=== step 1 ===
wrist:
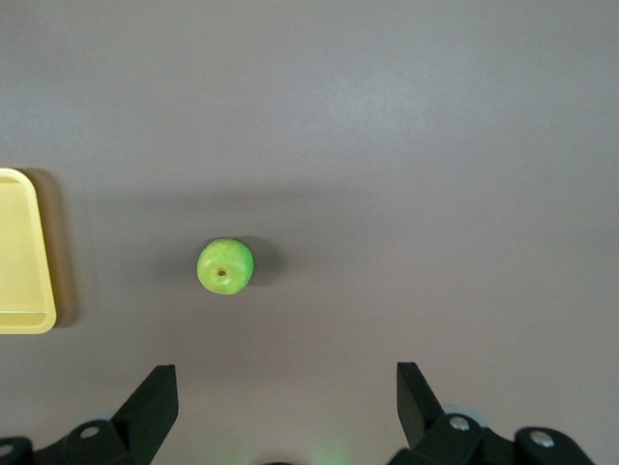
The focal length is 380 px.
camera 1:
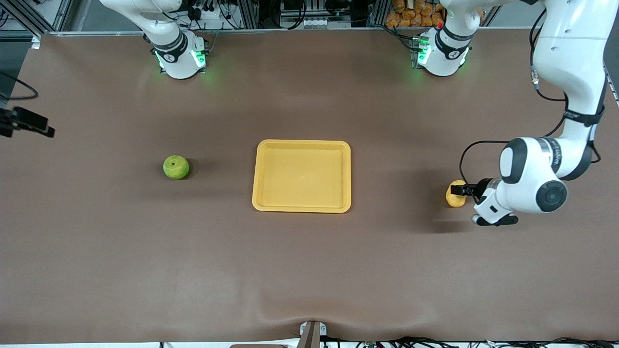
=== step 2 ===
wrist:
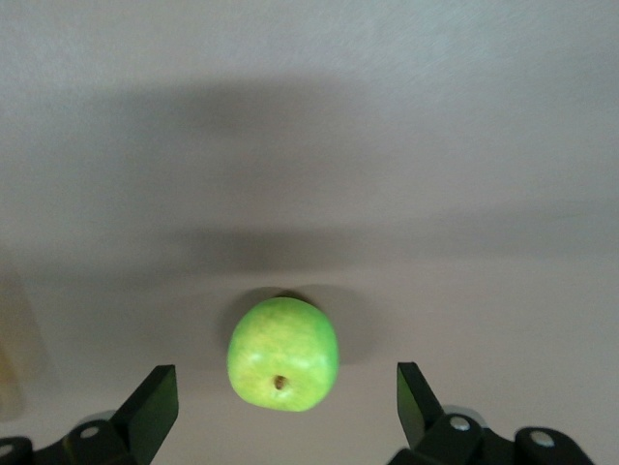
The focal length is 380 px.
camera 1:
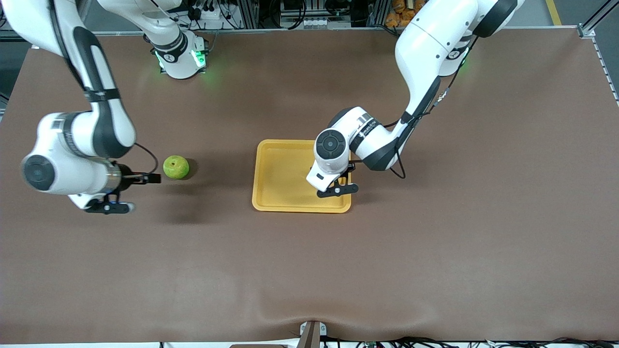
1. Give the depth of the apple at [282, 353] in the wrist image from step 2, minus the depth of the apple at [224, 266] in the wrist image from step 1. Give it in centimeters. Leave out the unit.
-28.0
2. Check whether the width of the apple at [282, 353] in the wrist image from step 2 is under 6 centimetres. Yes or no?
No.
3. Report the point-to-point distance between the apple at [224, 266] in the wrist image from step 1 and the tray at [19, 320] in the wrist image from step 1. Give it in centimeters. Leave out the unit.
37.3
